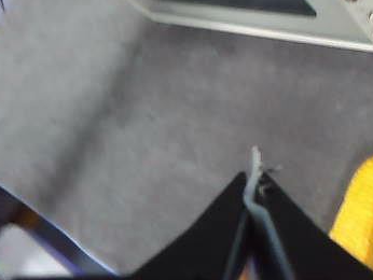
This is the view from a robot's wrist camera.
In the wrist cam, what up/down offset separates the end effector's pointing axis from the corn @ 369,209, in meters? Roughly is fine.
0.13 m down.
By how much, and which way, is the corn @ 369,209 off to the side of the gripper, in meters? Roughly is fine.
0.08 m to the right, approximately.
If I'm looking through this camera, how far away is the corn @ 369,209, in meters? Roughly is fine.
I'd estimate 0.34 m.
